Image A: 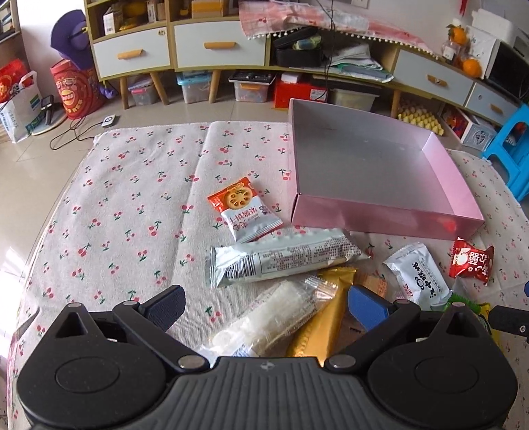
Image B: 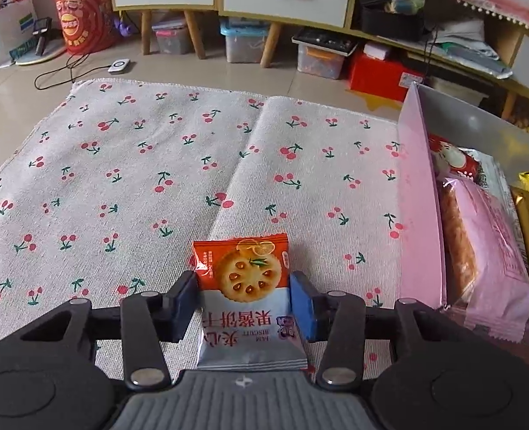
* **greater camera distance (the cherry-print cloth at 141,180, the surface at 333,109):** The surface at 333,109.
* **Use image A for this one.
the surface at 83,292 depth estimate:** 20cm.
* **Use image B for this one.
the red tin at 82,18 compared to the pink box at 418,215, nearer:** The pink box.
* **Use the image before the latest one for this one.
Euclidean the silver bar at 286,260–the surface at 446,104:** 161cm.
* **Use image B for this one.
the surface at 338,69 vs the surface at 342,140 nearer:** The surface at 342,140.
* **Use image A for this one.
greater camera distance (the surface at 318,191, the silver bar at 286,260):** The surface at 318,191.
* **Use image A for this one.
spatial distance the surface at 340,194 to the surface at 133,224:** 24cm.
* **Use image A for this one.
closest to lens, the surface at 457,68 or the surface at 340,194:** The surface at 340,194.
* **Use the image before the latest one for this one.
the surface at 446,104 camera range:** 115cm.
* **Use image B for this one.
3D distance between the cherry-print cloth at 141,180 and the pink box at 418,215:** 17cm.
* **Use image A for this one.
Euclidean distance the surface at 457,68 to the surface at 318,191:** 117cm.
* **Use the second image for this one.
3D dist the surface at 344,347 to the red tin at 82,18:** 136cm.
